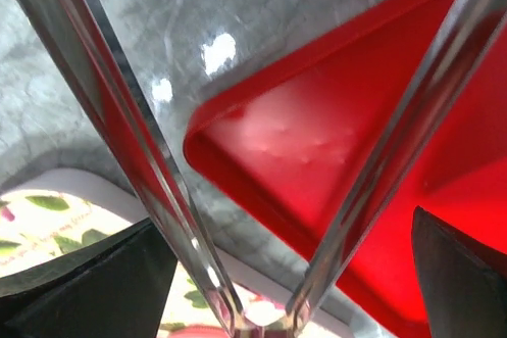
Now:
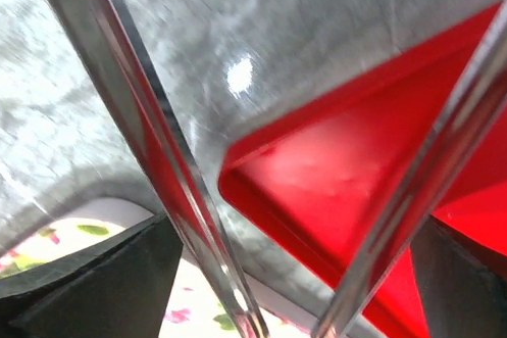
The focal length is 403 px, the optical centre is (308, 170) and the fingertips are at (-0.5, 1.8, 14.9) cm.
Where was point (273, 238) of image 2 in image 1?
[246, 210]
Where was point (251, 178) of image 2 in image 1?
[219, 143]
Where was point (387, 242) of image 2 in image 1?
[359, 213]
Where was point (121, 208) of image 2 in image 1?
[80, 179]
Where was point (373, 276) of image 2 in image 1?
[346, 248]
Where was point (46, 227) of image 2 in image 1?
out of view
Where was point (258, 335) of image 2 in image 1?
[232, 311]
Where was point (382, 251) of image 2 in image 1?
[354, 223]
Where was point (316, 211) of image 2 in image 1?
[289, 180]
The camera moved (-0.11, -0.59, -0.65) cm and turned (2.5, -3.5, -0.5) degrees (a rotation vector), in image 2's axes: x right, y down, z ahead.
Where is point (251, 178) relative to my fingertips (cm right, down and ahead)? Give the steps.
Same point in image 1: (219, 143)
Lens distortion: small
Corrected for the turn = (219, 143) rotated by (-2.5, 3.5, 0.5) degrees = (245, 160)
Disparity in y = 160 - 178 = -18 px
Pixels from centre = 160 - 170 = -10 px
Depth = (focal length * move down - pixels from centre * move ahead) / disparity = (403 * (-0.59) - (-10) * (-0.65)) / (-18) = (-237.77 - 6.5) / (-18) = -244.27 / (-18) = 13.6 cm
Right of the camera = (x - centre x) * depth / focal length = (251 - 308) * 13.6 / 403 = -1.9 cm
Down from the camera = (y - centre y) * depth / focal length = (178 - 170) * 13.6 / 403 = 0.3 cm
From the fingertips = (right, down, depth) - fingertips = (-1.9, 0.3, 13.6) - (-0.5, 1.8, 14.9) = (-1.4, -1.5, -1.3) cm
Between the fingers? no
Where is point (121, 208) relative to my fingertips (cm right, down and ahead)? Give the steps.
Same point in image 1: (80, 179)
Lens distortion: small
Corrected for the turn = (80, 179) rotated by (-2.5, 3.5, 0.5) degrees = (111, 194)
Disparity in y = 194 - 208 = -14 px
Pixels from centre = 194 - 170 = 24 px
Depth = (focal length * move down - pixels from centre * move ahead) / disparity = (403 * (-0.59) - 24 * (-0.65)) / (-14) = (-237.77 - (-15.6)) / (-14) = -222.17 / (-14) = 15.9 cm
Right of the camera = (x - centre x) * depth / focal length = (121 - 308) * 15.9 / 403 = -7.4 cm
Down from the camera = (y - centre y) * depth / focal length = (208 - 170) * 15.9 / 403 = 1.5 cm
From the fingertips = (right, down, depth) - fingertips = (-7.4, 1.5, 15.9) - (-0.5, 1.8, 14.9) = (-6.9, -0.3, 1.0) cm
Between the fingers? no
